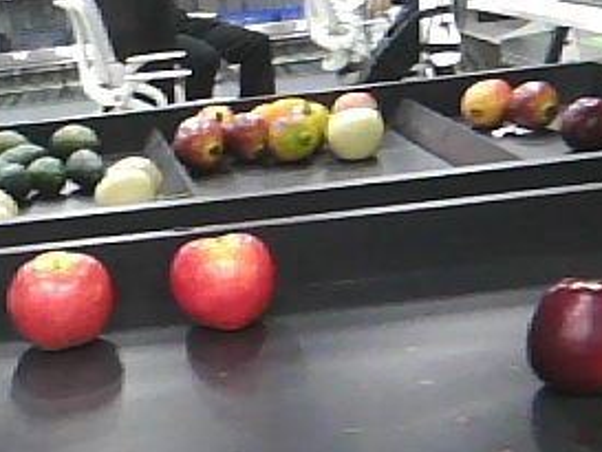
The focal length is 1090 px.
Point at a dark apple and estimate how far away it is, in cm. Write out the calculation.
Position in the image: (581, 327)
Edge pixels: (582, 278), (582, 393)
Size in pixels = 393 - 278 = 115 px
True size ≈ 8.3 cm
Depth = focal length · true size / size in pixels = 1090 · 8.3 / 115 = 78.7 cm
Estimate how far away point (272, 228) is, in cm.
110.1
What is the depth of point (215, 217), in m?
1.21
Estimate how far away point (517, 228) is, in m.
1.11
